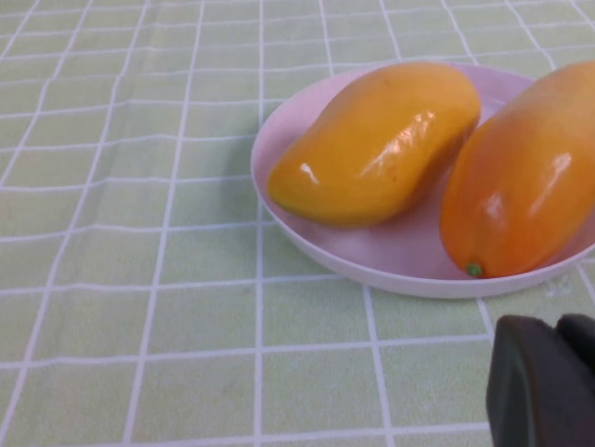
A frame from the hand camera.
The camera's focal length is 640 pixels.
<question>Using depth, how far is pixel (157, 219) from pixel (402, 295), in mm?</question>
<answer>128 millimeters</answer>
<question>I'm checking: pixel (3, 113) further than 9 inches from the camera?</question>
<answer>Yes</answer>
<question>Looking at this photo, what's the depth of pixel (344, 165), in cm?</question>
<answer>27.2 centimeters</answer>
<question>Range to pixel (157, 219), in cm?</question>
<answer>32.0 centimeters</answer>
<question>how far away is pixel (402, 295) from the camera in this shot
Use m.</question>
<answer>0.274 meters</answer>
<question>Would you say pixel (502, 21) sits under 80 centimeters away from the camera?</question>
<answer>Yes</answer>
